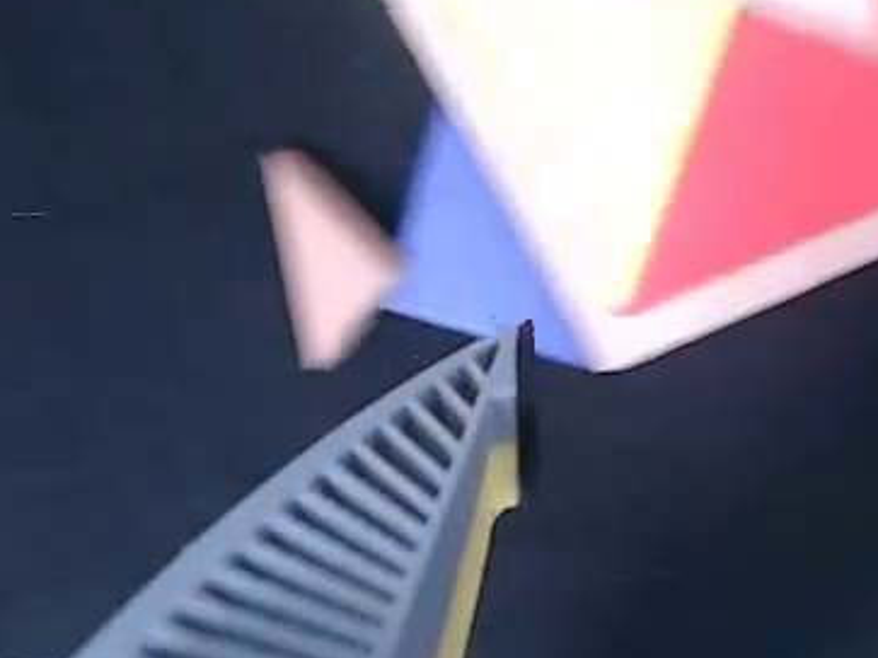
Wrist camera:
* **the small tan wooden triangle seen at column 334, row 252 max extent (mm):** 40
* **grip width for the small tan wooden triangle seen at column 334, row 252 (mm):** 24
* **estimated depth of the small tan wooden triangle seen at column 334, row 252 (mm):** 227
